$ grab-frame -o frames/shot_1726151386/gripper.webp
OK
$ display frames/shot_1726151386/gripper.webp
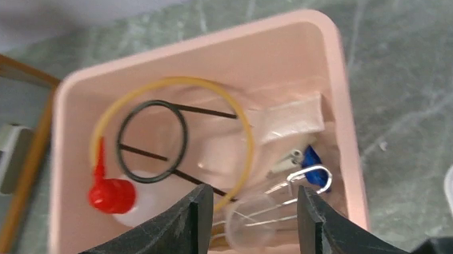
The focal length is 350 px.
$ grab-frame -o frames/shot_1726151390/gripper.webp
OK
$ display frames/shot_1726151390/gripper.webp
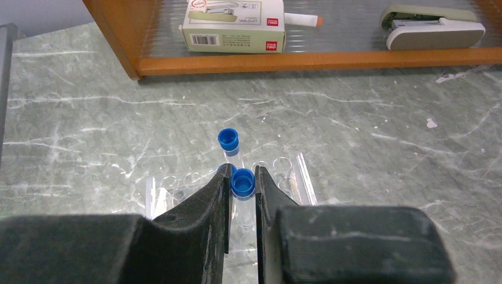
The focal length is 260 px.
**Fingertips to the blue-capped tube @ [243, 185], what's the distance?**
The fingertips are 0.013 m from the blue-capped tube @ [243, 185].

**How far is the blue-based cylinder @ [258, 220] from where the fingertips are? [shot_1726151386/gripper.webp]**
The gap is 0.238 m.

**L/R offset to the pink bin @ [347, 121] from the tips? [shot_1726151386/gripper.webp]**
My estimate is 0.065 m to the right.

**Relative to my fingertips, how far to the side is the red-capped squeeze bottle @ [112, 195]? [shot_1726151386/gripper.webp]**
Looks like 0.137 m to the left.

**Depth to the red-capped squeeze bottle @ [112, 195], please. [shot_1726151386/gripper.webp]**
About 0.317 m from the camera.

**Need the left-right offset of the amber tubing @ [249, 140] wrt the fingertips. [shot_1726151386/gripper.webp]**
Roughly 0.017 m to the left.

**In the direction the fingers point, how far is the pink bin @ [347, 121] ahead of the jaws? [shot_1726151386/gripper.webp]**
Close to 0.104 m.

